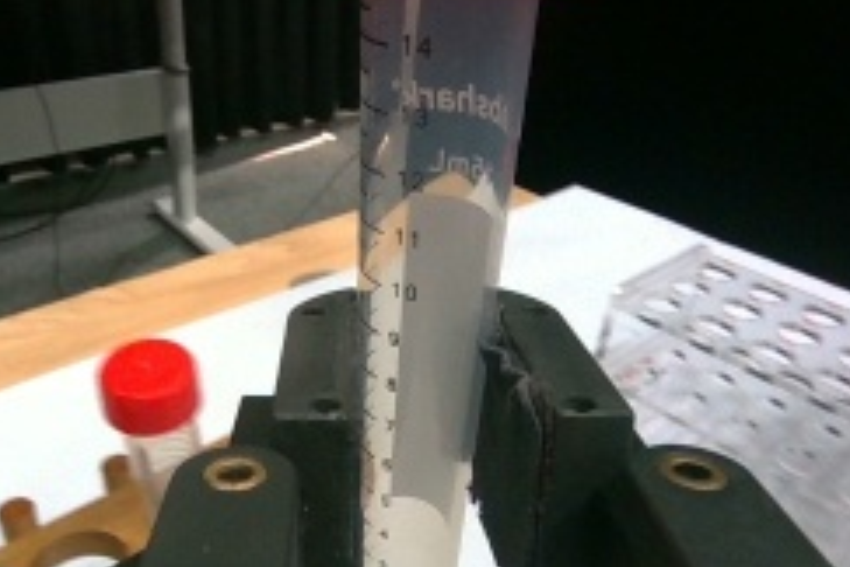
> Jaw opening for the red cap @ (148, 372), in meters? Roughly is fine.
0.02 m
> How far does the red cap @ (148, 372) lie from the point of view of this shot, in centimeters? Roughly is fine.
16 cm
